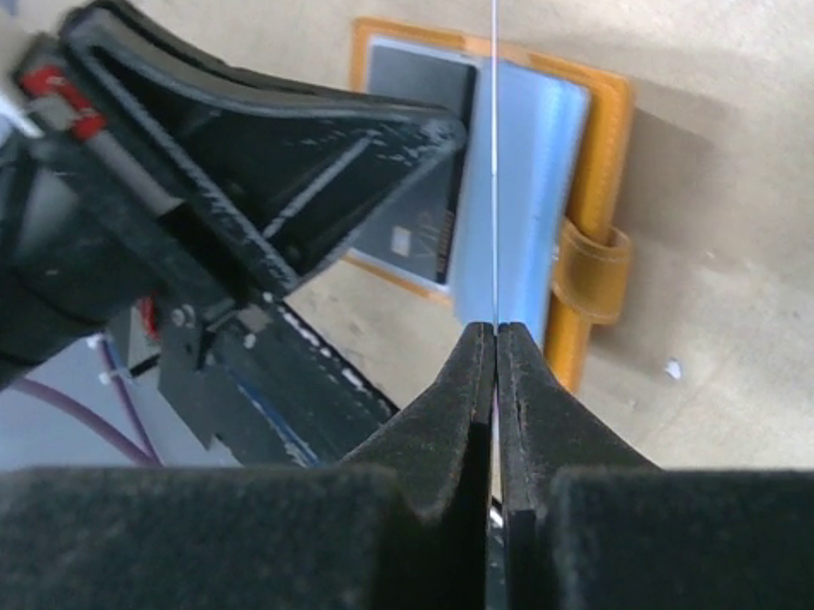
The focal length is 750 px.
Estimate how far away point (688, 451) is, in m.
0.240
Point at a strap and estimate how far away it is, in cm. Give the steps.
Position in the image: (593, 266)
Edges: (554, 267), (628, 280)
Span in pixels = √((628 − 554)² + (280 − 267)²) = 75 px
True span ≈ 2.1 cm
Depth = focal length × true span / span in pixels = 750 × 2.1 / 75 = 21.0 cm
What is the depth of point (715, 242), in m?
0.221
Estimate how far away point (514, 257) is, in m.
0.226
